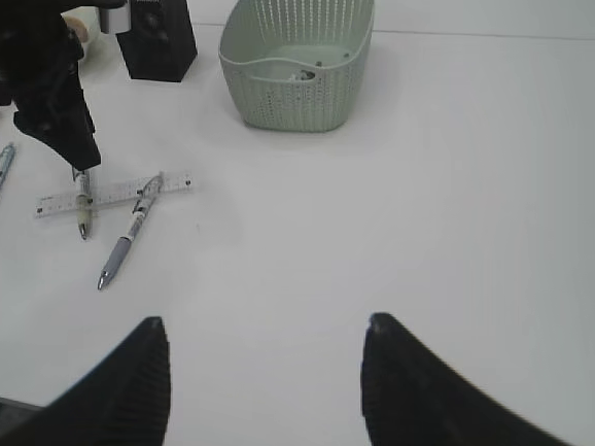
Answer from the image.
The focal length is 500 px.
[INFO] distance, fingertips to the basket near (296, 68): 0.441 m
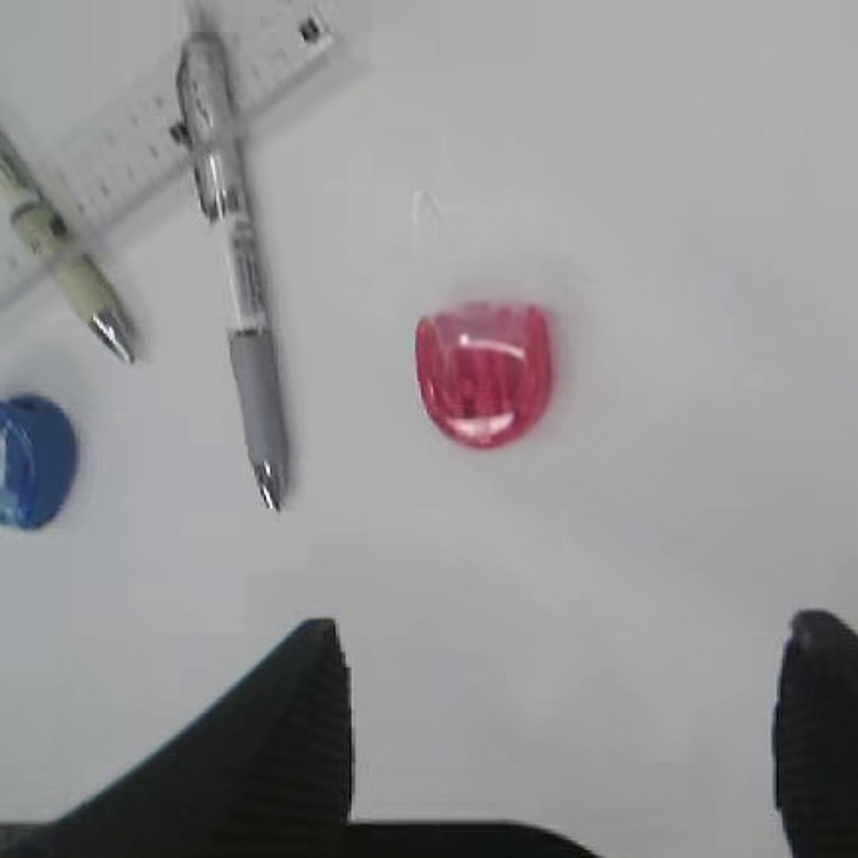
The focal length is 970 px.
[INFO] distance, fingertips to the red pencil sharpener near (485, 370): 0.161 m
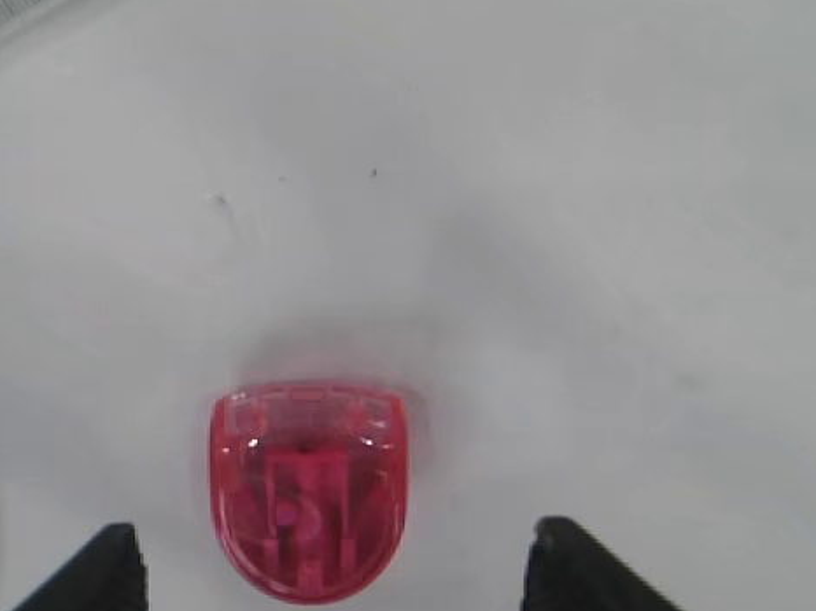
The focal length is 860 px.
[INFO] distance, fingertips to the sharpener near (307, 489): 0.036 m
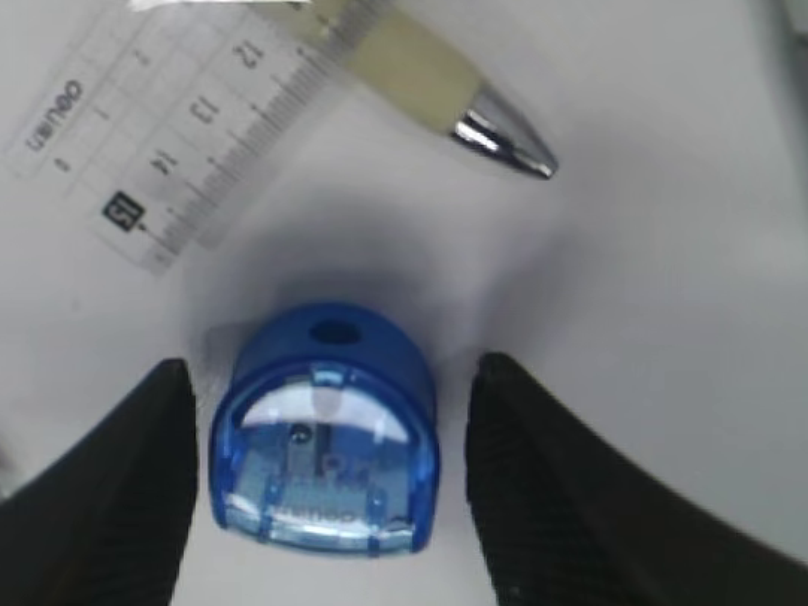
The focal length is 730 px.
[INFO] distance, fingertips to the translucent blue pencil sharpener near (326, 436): 0.011 m
